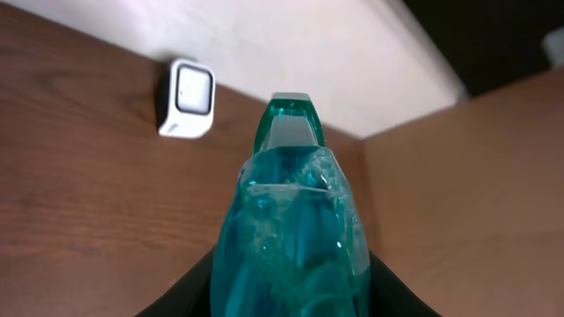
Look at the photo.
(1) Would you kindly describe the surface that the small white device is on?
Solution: A brown, wood-like surface
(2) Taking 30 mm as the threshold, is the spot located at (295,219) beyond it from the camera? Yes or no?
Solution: Yes.
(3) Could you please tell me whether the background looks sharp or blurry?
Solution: Blurry
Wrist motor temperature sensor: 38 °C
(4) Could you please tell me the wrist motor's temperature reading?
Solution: 38 °C
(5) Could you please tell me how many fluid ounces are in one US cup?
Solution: 8 fluid ounces
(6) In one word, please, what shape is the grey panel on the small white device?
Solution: Rectangular
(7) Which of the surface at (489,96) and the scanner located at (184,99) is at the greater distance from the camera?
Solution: The surface at (489,96).
